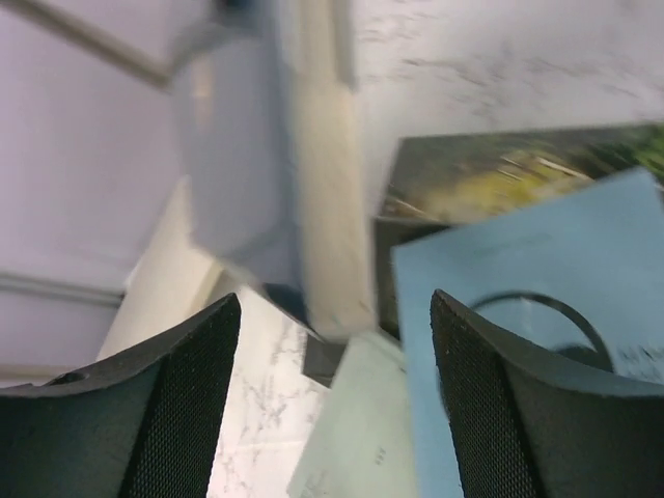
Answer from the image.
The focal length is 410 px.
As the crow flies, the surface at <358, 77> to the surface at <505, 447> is 45 cm.
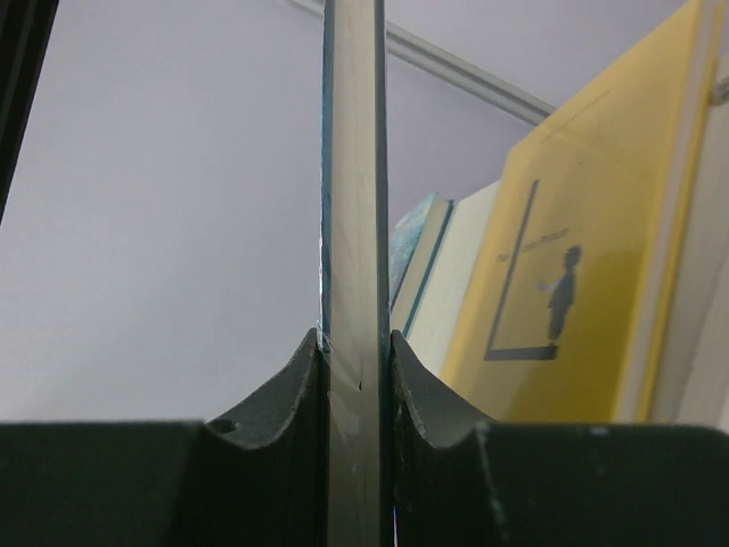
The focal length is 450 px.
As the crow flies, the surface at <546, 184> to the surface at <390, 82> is 47 cm.
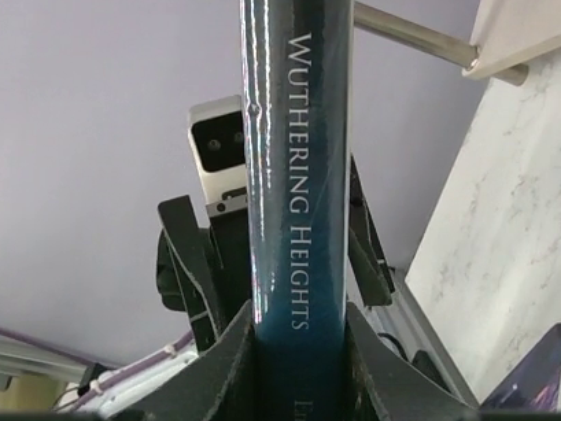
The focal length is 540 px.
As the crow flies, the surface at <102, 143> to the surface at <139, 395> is 38 cm.
